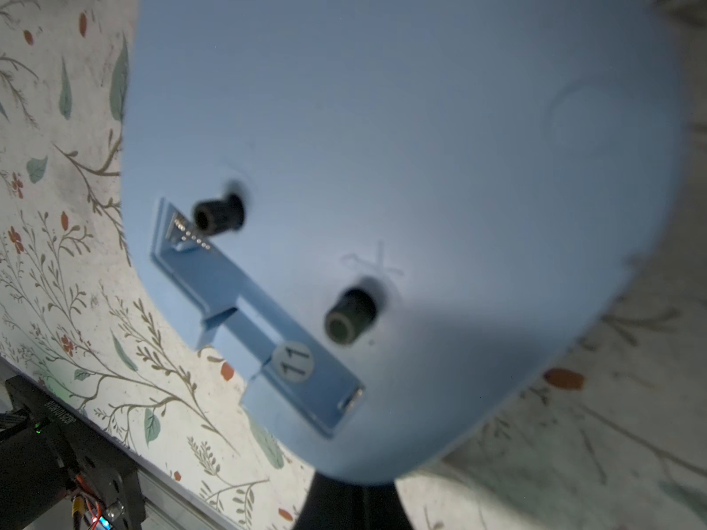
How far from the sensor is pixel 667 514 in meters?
0.073

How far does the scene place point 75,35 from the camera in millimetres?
130

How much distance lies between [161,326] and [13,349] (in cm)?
26.3

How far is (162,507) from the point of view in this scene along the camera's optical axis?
0.215 m

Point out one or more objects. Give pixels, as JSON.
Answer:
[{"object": "face-down pale-blue rounded alarm clock", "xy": [381, 138]}]

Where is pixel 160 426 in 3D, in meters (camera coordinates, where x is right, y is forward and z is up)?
(-0.118, 0.185, -0.092)

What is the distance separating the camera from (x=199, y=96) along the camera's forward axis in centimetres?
5.7

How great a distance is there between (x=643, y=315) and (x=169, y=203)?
108 mm

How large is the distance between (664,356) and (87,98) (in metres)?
0.224

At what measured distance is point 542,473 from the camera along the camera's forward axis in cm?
8.4

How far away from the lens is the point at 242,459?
0.152 metres

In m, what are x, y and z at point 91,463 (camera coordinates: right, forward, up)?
(-0.198, 0.229, -0.141)

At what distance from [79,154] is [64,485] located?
265 millimetres

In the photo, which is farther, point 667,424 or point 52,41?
point 52,41

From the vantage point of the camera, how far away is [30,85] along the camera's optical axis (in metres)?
0.157

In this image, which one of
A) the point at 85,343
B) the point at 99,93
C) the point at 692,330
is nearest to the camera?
the point at 692,330

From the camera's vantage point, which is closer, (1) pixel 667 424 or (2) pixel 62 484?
(1) pixel 667 424

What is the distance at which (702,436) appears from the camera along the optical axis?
6.6 cm
